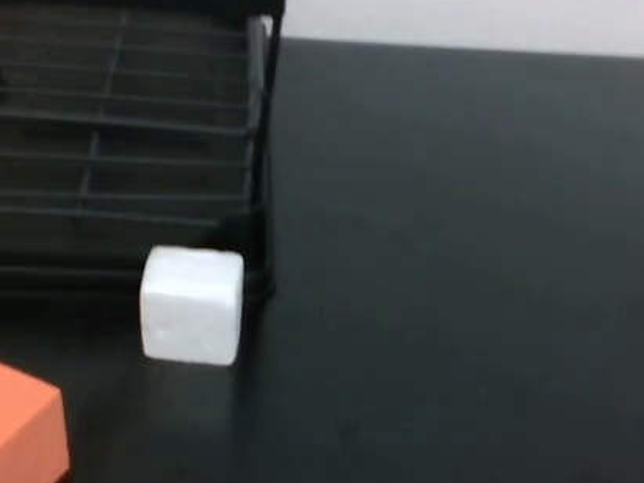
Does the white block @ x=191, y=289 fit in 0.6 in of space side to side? No
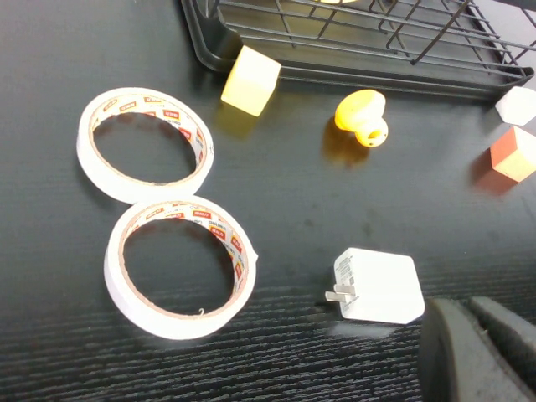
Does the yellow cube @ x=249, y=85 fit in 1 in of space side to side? No
